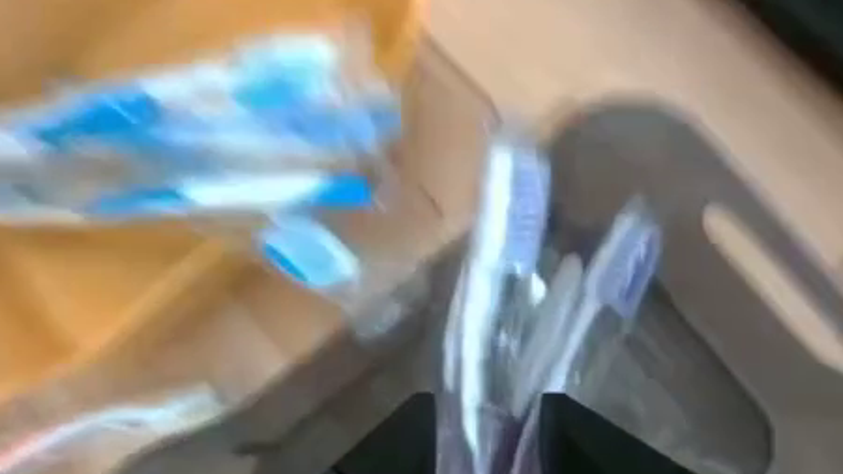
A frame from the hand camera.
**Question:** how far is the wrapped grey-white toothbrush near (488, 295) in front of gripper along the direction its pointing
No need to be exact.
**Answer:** The remaining forward travel before the fingers are even with the wrapped grey-white toothbrush near (488, 295) is 6 centimetres.

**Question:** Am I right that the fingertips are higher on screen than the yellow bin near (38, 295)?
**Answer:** No.

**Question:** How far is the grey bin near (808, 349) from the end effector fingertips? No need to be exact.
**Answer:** Right now, the grey bin near (808, 349) is 17 centimetres from the gripper tips.

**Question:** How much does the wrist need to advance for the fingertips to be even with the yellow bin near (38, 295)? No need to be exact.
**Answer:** Projected onto the approach axis, the distance from the fingertips to the yellow bin near (38, 295) comes to 14 centimetres.

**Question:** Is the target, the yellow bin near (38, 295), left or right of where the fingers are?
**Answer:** To reach the yellow bin near (38, 295), the hand has to go left.

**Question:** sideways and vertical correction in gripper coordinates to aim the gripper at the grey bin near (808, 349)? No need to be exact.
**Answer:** In the gripper's own frame, pointing the fingers straight at the grey bin near (808, 349) calls for a shift of 13 centimetres to the right and 3 centimetres down.

